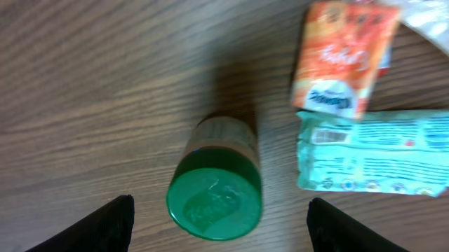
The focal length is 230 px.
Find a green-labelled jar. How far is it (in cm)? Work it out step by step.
Position in the image: (214, 194)
Endpoints: (172, 178), (260, 178)
Apparent size = 260 − 172 = 88 px
Physical size ≈ 5.7 cm
Depth = focal length × physical size / apparent size = 230 × 5.7 / 88 = 14.9 cm
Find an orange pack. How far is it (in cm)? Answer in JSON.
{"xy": [349, 31], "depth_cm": 14.5}
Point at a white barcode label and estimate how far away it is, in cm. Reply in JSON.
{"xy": [325, 136], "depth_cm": 19.3}
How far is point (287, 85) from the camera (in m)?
0.196
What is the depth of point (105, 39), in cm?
19.4
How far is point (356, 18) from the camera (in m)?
0.142
